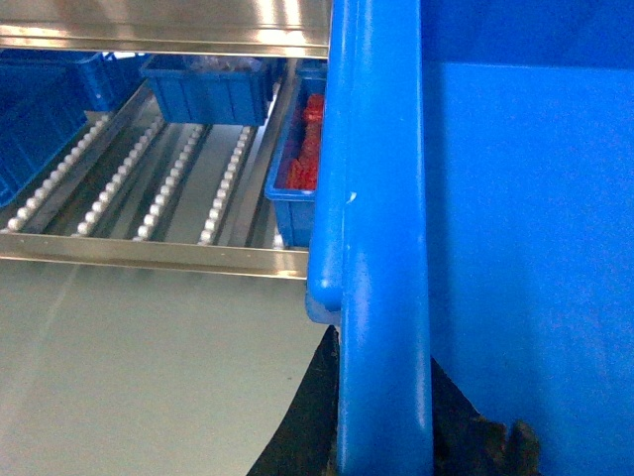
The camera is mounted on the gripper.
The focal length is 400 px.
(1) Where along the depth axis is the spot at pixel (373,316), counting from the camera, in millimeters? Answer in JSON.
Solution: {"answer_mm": 71}
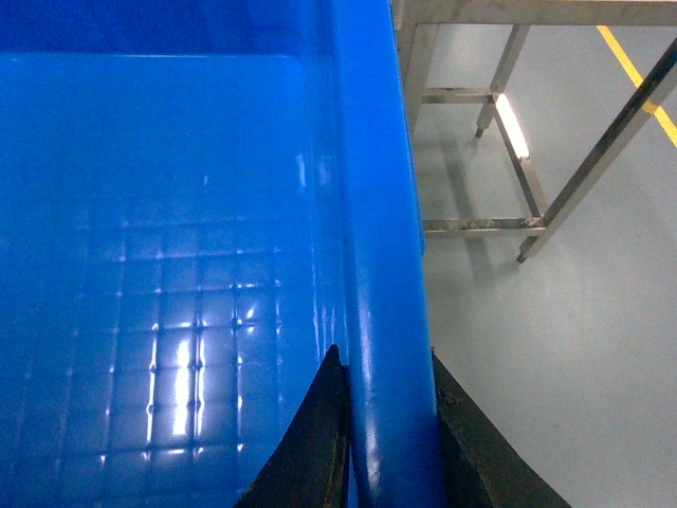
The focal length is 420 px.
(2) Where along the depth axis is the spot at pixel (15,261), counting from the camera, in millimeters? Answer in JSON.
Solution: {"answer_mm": 234}
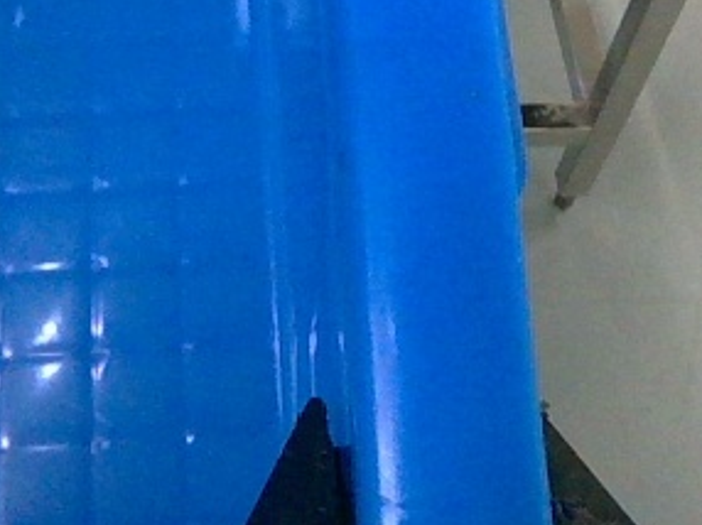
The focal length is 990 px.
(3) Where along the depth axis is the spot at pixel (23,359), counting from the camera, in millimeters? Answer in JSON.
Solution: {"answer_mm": 233}
